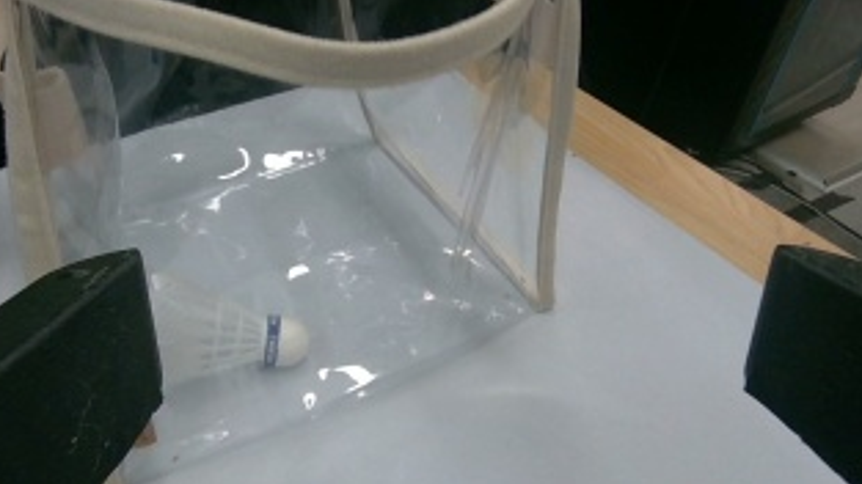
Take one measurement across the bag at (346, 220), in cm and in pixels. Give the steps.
True span ≈ 22.6 cm
Endpoints: (17, 220), (554, 220)
Span in pixels = 554 - 17 = 537 px
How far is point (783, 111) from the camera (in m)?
1.546
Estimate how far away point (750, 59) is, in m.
1.336
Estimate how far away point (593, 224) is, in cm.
39.4
